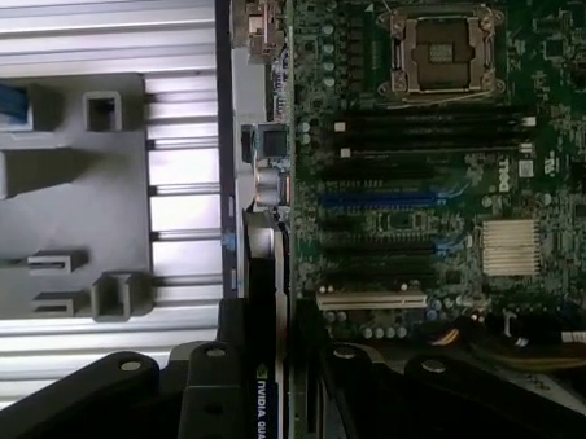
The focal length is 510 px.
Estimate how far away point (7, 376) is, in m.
0.448
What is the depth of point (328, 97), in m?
0.409
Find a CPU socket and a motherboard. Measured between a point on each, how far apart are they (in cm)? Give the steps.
CPU socket: at (441, 48), depth ≈ 40.5 cm
Motherboard: at (446, 75), depth ≈ 40.6 cm
Offset in the image plane ≈ 2.2 cm
Depth offset = 40.6 - 40.5 = 0.1 cm
Total distance = √(offset in the image plane² + depth offset²) = √(2.2² + 0.1²) = 2.2 cm
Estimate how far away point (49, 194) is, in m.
0.434
